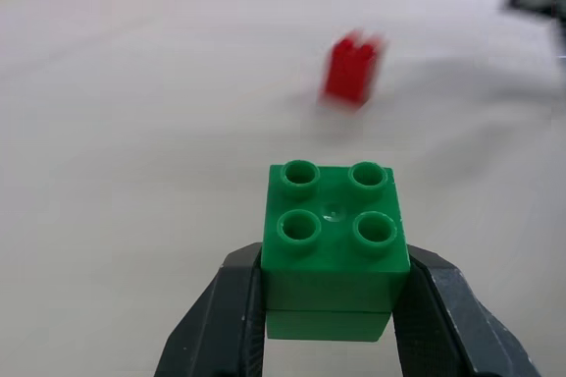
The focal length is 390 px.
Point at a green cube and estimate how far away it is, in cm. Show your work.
Pixel: (333, 244)
Edges: (262, 249), (407, 252)
Span in the image = √((407 − 262)² + (252 − 249)²) = 145 px
Actual span ≈ 3.1 cm
Distance from the camera = focal length × actual span ÷ span in the image = 390 × 3.1 ÷ 145 = 8.3 cm
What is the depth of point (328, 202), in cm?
9.0
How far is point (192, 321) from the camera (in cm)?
6.7
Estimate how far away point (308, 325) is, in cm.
9.8
